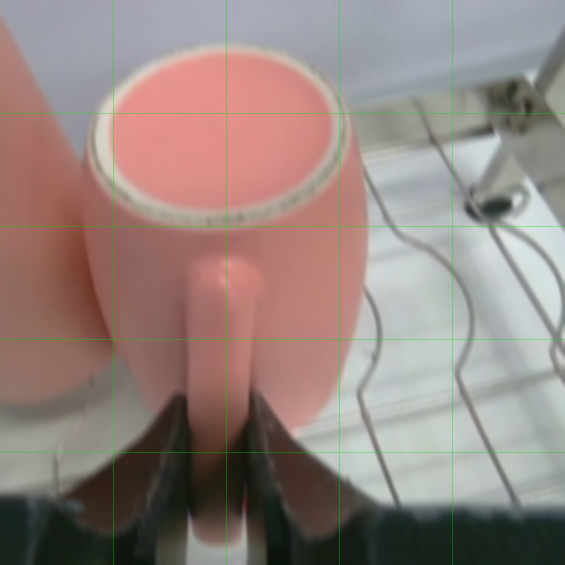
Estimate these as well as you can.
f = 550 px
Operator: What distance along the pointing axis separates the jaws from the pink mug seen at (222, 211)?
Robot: 0.4 inches
